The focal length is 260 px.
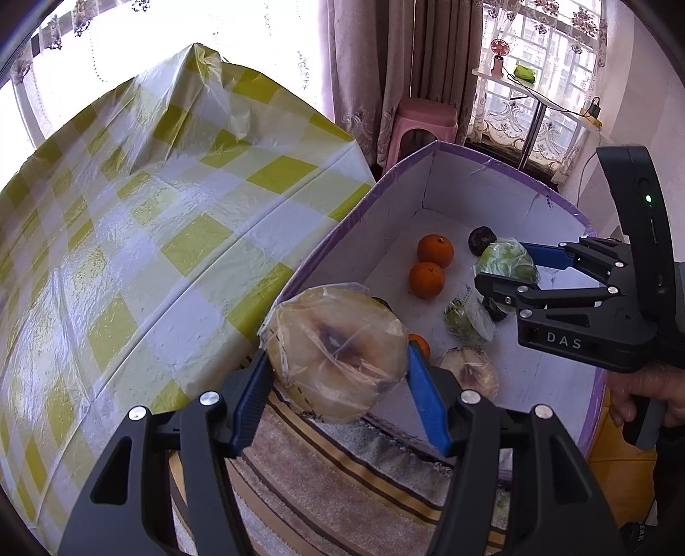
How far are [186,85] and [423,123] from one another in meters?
0.973

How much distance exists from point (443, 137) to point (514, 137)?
32.98 inches

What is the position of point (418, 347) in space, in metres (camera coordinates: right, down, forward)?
(0.034, 0.029, 0.109)

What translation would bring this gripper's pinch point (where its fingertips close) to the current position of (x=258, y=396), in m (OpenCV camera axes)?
(-0.030, 0.007, -0.045)

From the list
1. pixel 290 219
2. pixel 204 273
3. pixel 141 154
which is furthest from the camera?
pixel 141 154

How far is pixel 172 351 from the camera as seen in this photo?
14.8 centimetres

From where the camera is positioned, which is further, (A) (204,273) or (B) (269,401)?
(A) (204,273)

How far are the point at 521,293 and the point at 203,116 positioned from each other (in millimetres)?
402

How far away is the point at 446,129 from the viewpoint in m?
0.921

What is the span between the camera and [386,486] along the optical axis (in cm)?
10.7

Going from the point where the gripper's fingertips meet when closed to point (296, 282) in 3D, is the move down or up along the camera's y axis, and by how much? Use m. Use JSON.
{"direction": "up", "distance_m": 0.034}

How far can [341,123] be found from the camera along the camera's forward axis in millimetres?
973

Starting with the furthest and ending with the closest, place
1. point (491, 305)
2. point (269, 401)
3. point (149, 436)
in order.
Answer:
point (491, 305) → point (269, 401) → point (149, 436)

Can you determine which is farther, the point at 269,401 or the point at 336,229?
the point at 336,229

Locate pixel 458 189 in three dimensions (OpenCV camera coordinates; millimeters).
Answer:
(163, -127, 324)

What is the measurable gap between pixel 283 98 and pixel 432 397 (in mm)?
322

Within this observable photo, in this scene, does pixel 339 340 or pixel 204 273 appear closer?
pixel 339 340

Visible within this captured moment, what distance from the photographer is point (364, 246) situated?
0.254 metres

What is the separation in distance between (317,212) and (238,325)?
4.38 inches

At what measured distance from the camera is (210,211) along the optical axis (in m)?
0.223

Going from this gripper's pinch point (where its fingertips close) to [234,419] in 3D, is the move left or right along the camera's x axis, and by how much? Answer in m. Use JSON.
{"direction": "left", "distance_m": 0.032}

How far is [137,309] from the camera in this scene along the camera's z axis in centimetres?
16.6

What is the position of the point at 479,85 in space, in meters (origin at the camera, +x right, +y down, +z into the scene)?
(0.797, -1.131, 1.042)

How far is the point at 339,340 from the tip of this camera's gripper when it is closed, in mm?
25

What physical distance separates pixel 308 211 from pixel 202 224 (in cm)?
10.0

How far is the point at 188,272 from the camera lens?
7.25 inches

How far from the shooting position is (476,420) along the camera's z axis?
61mm
